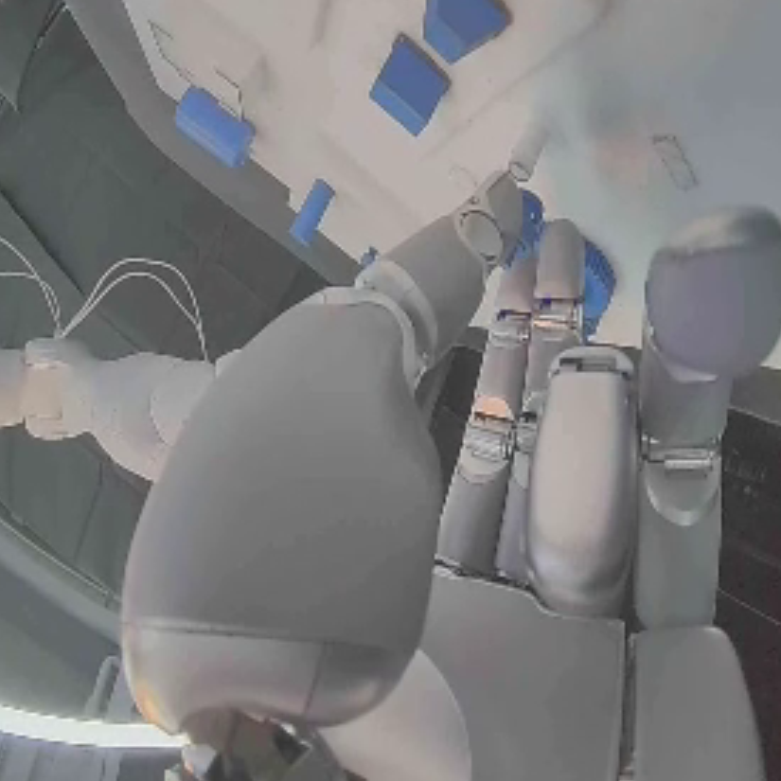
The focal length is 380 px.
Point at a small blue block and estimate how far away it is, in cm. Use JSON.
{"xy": [407, 86], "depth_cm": 11.7}
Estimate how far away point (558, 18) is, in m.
0.081
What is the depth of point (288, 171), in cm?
31.3
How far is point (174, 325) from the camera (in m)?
1.104
